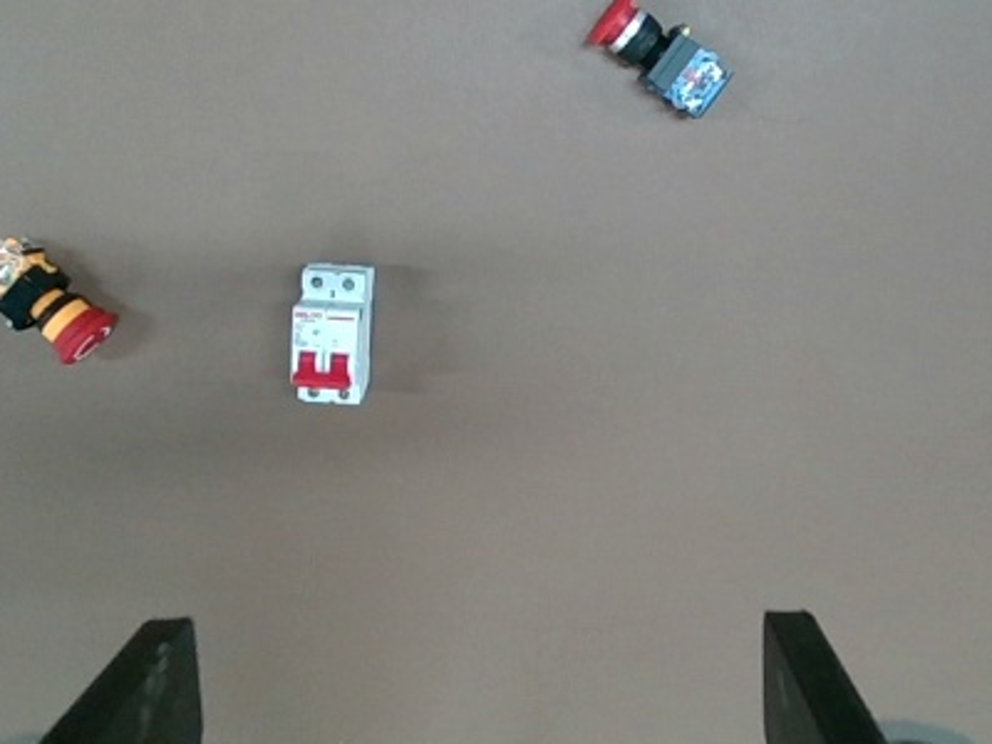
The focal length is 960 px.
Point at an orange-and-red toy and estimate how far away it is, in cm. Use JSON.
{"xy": [11, 276], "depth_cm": 54.1}
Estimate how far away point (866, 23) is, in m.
0.566
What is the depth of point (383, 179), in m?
0.570
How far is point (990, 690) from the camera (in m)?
0.646
